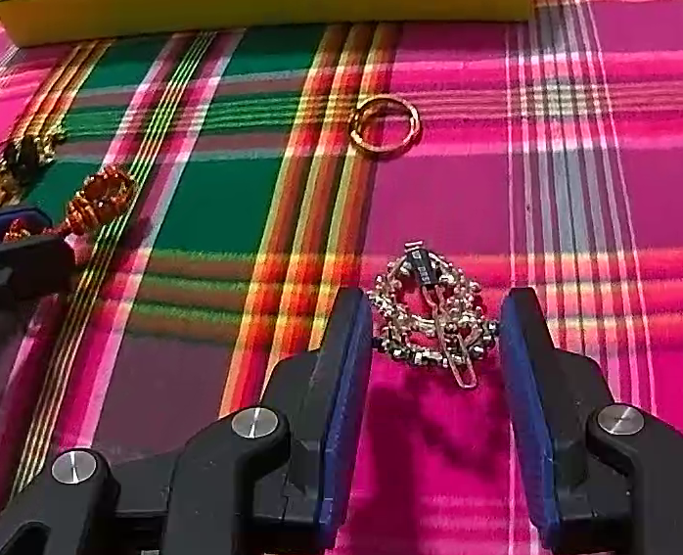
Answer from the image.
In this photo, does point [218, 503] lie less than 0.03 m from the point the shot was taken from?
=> no
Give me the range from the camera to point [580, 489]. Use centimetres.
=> 7.3 cm
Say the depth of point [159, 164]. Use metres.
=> 0.204 m
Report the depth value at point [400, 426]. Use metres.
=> 0.136 m
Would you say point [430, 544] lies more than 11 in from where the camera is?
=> no
